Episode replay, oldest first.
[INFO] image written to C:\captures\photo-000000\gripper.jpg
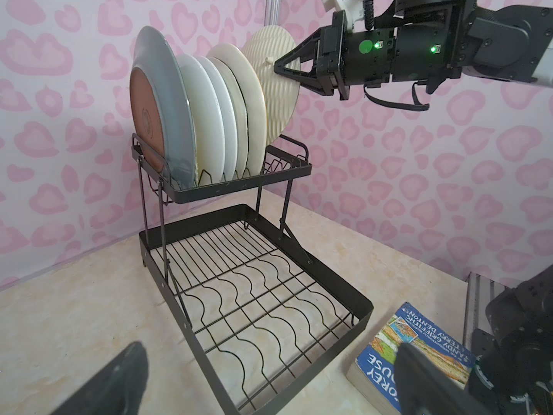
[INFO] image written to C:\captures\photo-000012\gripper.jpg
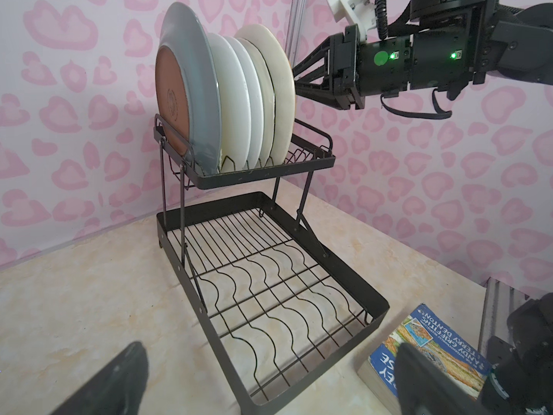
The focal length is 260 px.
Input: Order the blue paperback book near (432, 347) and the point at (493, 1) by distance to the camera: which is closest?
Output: The point at (493, 1)
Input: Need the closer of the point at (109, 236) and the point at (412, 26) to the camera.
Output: The point at (412, 26)
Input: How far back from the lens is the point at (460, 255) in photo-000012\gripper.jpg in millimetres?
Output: Approximately 717mm
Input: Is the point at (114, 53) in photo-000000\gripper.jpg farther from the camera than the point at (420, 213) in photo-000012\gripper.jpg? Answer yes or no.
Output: No
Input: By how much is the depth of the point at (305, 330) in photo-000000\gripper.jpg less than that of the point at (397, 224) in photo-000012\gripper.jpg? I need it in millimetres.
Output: 346mm
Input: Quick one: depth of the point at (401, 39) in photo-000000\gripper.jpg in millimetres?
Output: Approximately 295mm
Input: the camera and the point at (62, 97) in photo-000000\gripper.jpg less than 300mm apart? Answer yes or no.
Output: No
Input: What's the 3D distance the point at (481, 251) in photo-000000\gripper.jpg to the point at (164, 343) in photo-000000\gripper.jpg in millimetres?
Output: Approximately 764mm
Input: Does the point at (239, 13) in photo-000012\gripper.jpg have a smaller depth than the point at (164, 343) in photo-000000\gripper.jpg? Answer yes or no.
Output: No
